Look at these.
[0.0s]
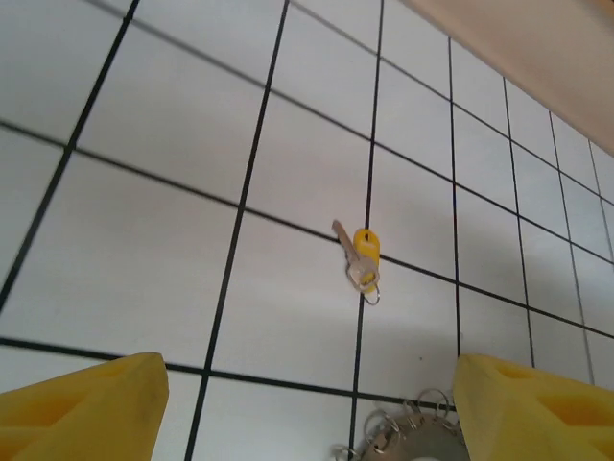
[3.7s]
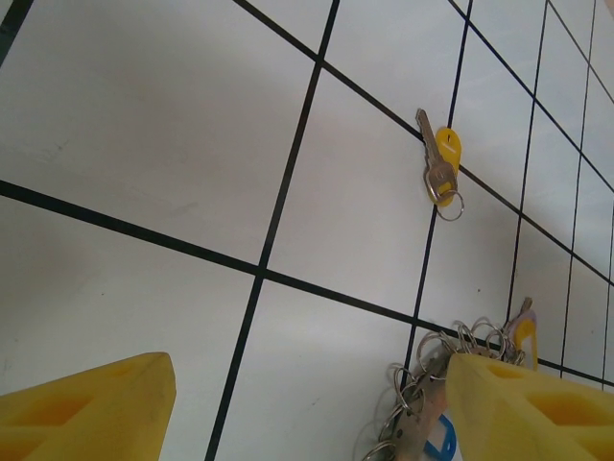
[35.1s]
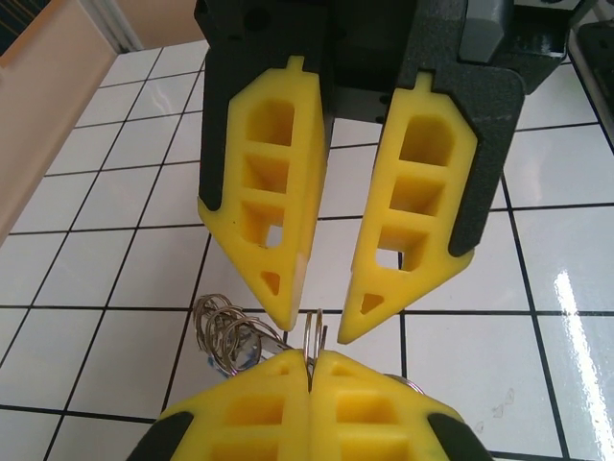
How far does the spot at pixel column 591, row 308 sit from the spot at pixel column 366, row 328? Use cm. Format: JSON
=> {"estimate_cm": 28.2}
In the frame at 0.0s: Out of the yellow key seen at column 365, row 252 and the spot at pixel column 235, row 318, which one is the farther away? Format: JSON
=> {"estimate": "yellow key seen at column 365, row 252"}
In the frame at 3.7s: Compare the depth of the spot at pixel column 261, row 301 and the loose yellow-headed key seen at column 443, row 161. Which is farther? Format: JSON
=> {"estimate": "loose yellow-headed key seen at column 443, row 161"}
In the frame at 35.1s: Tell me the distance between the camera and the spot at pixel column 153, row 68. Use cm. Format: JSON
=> {"estimate_cm": 64.2}
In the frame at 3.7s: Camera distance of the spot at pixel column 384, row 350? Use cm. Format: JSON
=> {"estimate_cm": 19.1}
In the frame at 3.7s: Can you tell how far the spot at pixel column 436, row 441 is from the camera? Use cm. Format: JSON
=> {"estimate_cm": 21.1}
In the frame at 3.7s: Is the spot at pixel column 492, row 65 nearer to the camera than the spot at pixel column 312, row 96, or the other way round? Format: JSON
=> {"estimate": "spot at pixel column 312, row 96"}
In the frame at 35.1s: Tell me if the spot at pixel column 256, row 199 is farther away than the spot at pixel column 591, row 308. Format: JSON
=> {"estimate": false}
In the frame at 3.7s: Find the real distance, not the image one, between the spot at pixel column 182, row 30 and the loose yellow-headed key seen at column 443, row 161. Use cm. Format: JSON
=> {"estimate_cm": 15.3}
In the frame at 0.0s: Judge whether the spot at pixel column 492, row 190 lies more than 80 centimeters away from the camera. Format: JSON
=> {"estimate": false}
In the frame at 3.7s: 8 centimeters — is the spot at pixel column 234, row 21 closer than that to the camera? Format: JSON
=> {"estimate": false}
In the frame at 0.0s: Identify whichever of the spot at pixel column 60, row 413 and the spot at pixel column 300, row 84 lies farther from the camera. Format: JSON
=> {"estimate": "spot at pixel column 300, row 84"}
